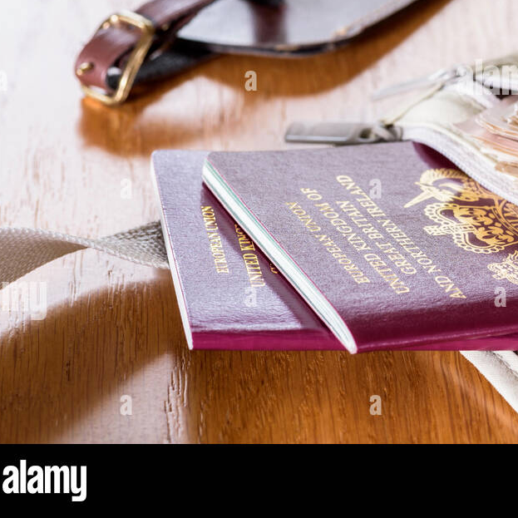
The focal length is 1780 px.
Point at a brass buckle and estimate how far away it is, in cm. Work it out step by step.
Position in the image: (130, 60)
Edge pixels: (108, 105), (140, 16)
Size in the image = sqrt((140 - 108)**2 + (105 - 16)**2) = 95 px
Actual size ~ 2.2 cm
Distance = focal length * actual size / size in the image = 1780 * 2.2 / 95 = 41.2 cm
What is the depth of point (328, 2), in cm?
45.4
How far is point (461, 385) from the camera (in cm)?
33.5
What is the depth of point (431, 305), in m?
0.33
